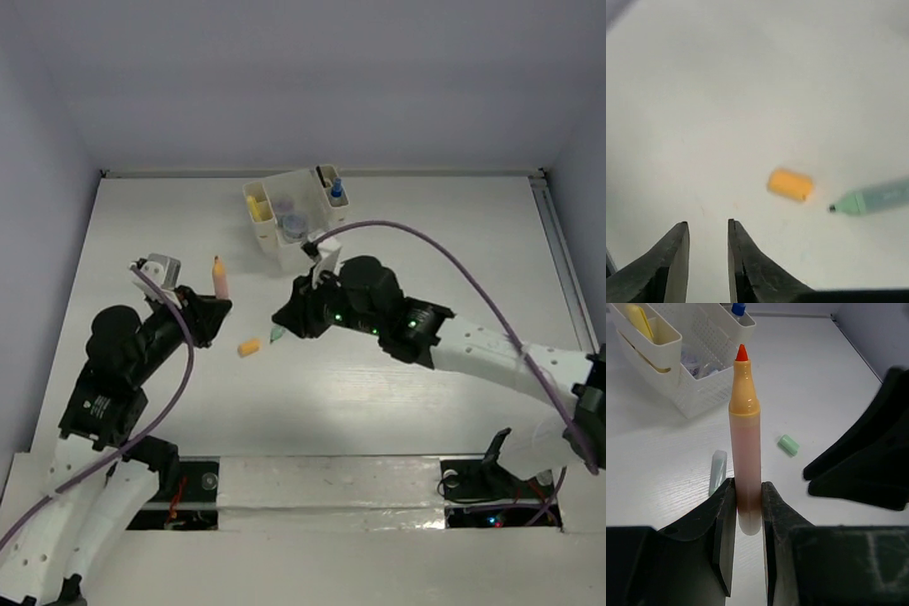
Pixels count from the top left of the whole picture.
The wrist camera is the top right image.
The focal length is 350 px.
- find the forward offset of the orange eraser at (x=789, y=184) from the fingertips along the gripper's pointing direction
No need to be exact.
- 14 cm
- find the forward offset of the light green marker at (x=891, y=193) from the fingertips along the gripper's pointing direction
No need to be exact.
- 11 cm
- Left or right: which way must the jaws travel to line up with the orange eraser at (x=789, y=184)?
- right
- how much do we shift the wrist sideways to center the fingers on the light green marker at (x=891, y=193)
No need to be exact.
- right 16 cm
